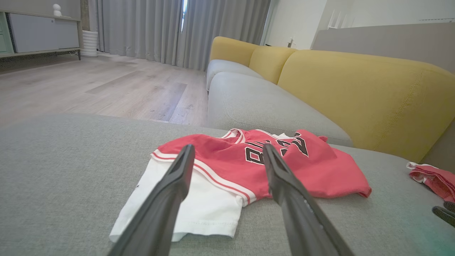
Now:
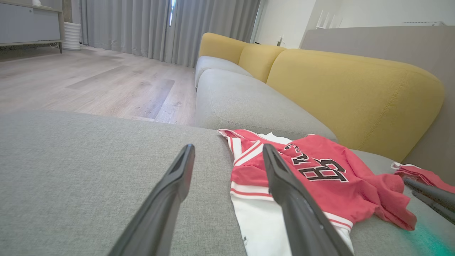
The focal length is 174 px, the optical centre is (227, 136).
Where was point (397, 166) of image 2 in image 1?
[413, 166]
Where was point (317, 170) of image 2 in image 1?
moved
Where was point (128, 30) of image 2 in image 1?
[142, 37]
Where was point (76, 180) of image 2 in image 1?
[109, 175]
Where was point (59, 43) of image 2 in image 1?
[78, 50]
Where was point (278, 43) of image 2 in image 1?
[289, 44]
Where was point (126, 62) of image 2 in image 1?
[140, 67]
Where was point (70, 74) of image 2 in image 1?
[89, 80]
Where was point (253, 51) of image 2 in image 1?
[264, 53]
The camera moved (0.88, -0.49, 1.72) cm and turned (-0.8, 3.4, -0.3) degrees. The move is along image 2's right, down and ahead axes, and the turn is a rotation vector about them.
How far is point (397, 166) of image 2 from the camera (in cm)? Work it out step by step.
Same point in image 1: (413, 166)
Lens distortion: too large to triangulate
Depth ≈ 40.1 cm
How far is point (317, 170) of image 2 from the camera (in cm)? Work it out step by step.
Same point in image 1: it moved, so can't triangulate
Depth ≈ 27.8 cm
